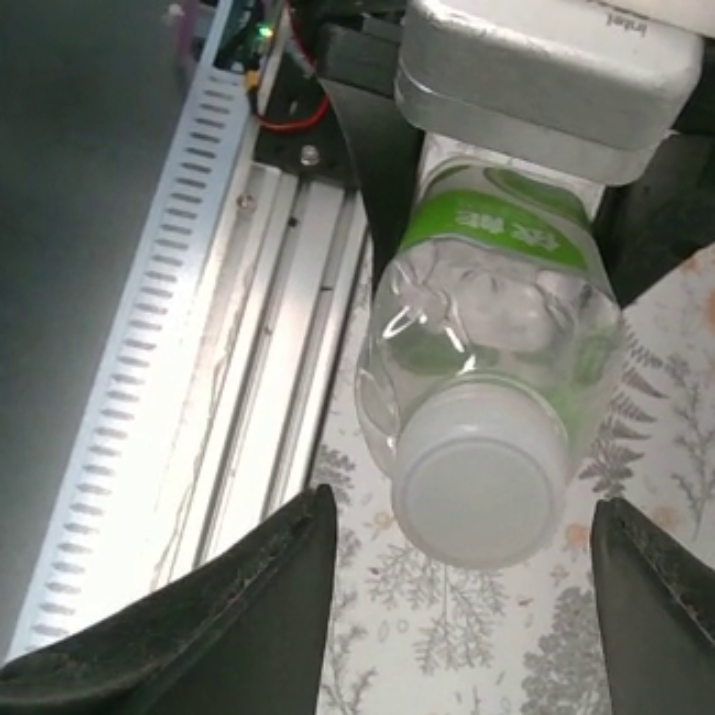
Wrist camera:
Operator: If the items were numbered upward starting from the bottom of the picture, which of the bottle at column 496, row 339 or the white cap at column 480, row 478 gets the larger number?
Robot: the bottle
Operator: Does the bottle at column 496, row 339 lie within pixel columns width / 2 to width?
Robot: yes
